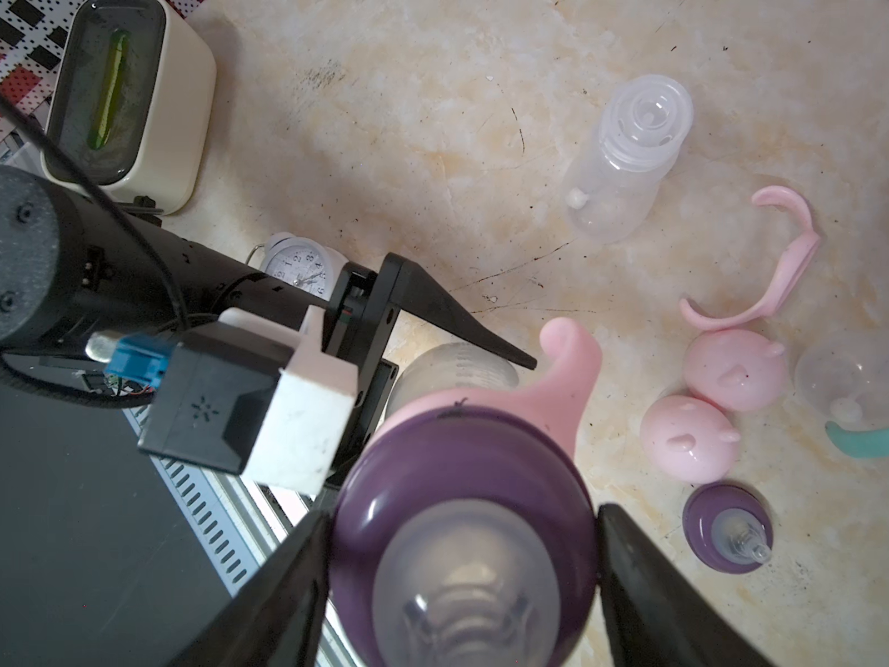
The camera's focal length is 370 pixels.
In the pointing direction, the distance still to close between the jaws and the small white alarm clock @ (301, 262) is 283 millimeters.
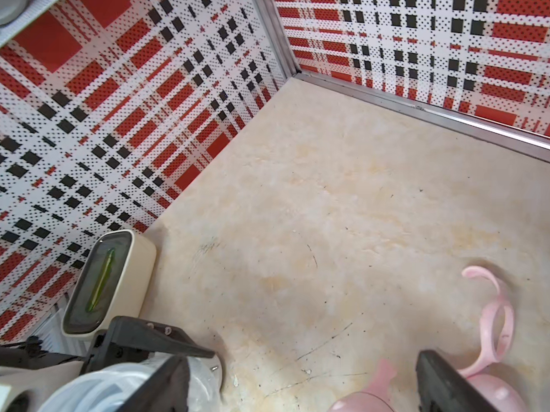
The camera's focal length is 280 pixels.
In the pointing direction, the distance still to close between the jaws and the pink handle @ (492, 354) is 166 millimeters.
